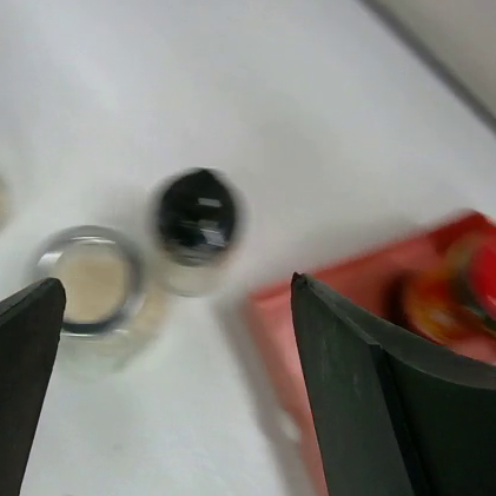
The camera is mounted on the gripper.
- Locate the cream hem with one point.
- Cream hem not visible
- The black-knob shaker near (x=196, y=226): still ahead of the fingertips after they advance 20 centimetres in the direction they face? (yes/no)
- No
